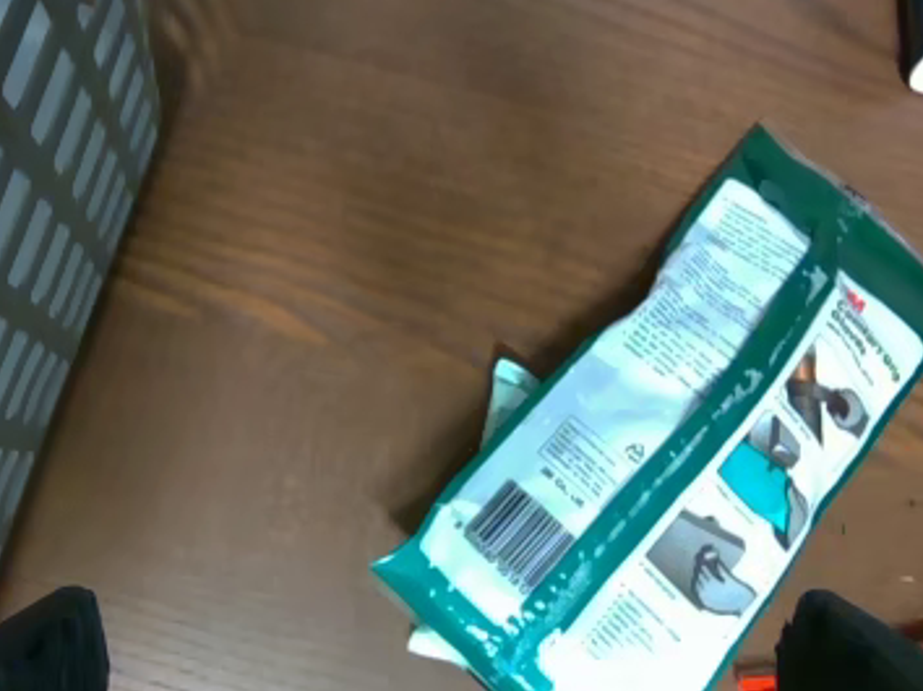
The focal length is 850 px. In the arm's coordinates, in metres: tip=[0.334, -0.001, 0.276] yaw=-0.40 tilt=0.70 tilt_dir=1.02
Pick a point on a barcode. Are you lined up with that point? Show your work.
Barcode: pixel (514, 530)
Spot straight below the gripper: (350, 561)
Offset right in the image ~ 0.063 m
Offset up in the image ~ 0.015 m
Image right, in the arm's axes = (cos(yaw), sin(yaw)) = (cos(-0.40), sin(-0.40)) = (0.921, -0.389)
Image up, in the arm's axes = (-sin(yaw), cos(yaw)) = (0.389, 0.921)
Move = offset right * image right + offset up * image up = 0.063 * (0.921, -0.389) + 0.015 * (0.389, 0.921) = (0.064, -0.011) m
Goal = tip + move = (0.334, -0.001) + (0.064, -0.011) = (0.398, -0.012) m
Length of the move = sqrt(0.064**2 + (-0.011)**2) = 0.065 m
Lined up (within 0.02 m)? 0.065 >= 0.02, so no
